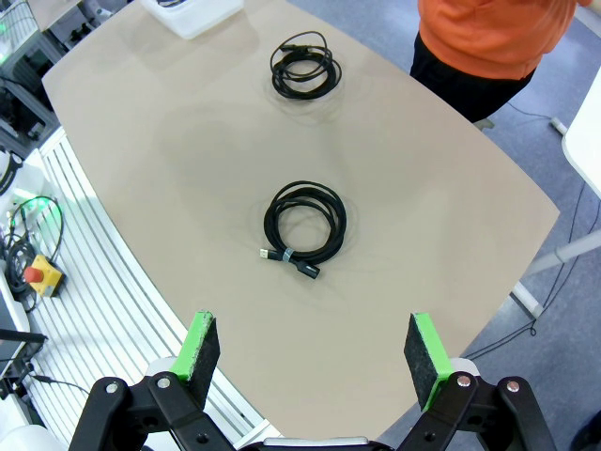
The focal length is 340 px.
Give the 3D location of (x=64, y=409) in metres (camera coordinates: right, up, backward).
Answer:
(-0.573, -0.426, -0.606)

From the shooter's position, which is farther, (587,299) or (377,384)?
(587,299)

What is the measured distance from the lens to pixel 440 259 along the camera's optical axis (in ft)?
1.63

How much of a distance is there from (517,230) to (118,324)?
2.644 ft

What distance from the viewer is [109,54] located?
710mm

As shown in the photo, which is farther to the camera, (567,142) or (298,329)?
(567,142)

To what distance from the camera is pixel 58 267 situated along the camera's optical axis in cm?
71.5

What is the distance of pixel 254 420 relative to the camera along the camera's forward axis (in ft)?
1.92

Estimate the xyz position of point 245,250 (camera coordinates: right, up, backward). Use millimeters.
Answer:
(-87, -28, -528)

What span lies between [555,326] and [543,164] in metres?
0.80

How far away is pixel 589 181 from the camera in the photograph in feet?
1.75

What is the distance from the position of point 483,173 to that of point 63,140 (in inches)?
42.94

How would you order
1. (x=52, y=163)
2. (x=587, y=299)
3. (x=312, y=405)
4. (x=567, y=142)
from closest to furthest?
(x=312, y=405) < (x=567, y=142) < (x=52, y=163) < (x=587, y=299)

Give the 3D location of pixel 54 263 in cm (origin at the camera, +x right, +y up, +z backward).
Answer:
(-63.3, -7.9, -71.9)

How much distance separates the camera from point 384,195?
1.752 ft

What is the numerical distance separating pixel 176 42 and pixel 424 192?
2.117ft

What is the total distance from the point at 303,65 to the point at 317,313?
1.530ft

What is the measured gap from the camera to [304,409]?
1.491ft

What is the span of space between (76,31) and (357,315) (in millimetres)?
2870

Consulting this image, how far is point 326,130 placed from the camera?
57.7 cm

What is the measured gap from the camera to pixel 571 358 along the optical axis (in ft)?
3.79

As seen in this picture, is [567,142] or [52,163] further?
[52,163]

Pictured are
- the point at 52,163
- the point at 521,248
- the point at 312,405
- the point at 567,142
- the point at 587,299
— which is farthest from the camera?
the point at 587,299
